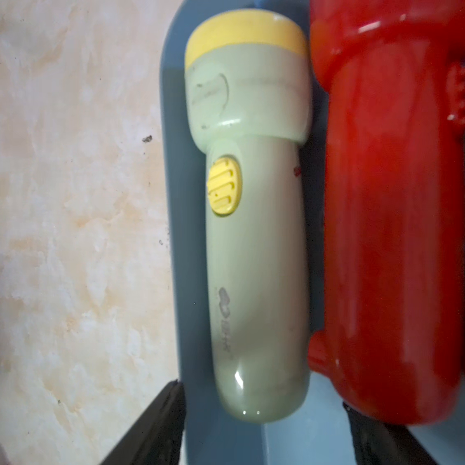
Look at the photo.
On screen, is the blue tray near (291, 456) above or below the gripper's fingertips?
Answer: below
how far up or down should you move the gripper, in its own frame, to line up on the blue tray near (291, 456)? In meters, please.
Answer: down: 0.051
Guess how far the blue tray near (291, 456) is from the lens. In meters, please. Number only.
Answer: 0.125
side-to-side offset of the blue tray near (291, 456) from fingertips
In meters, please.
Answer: right: 0.011
